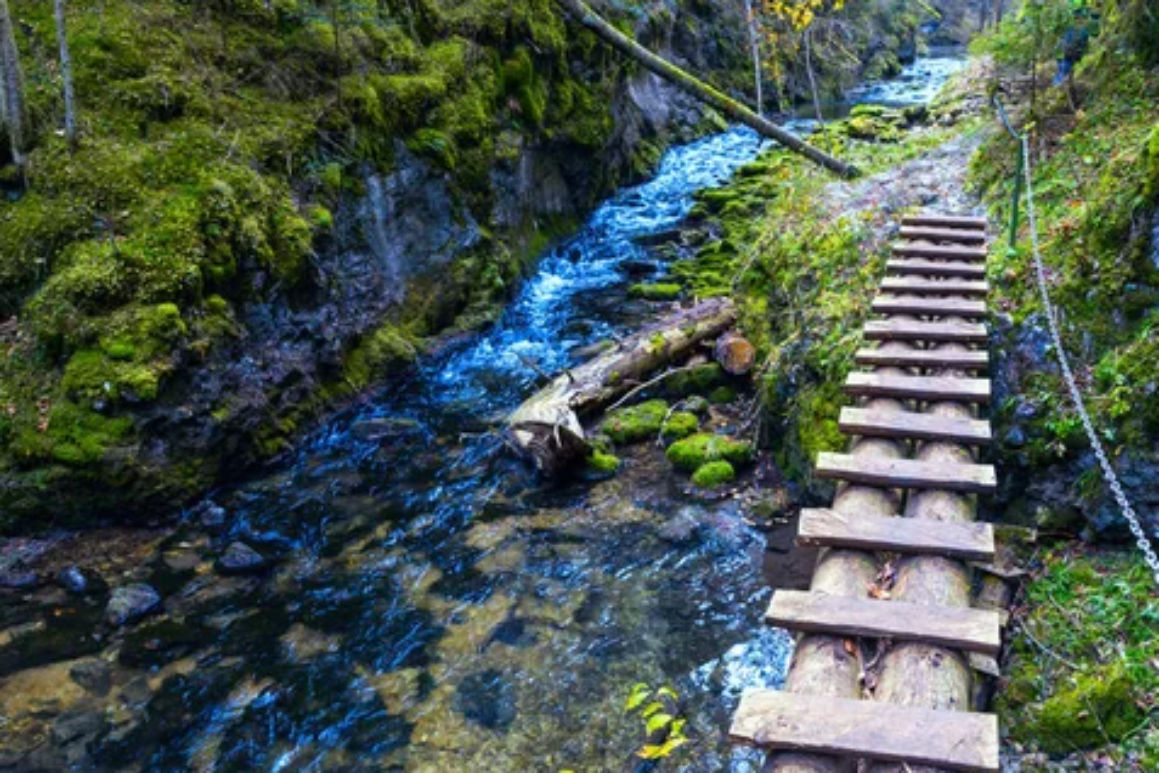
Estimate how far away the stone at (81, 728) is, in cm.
533.2
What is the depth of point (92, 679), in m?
5.730
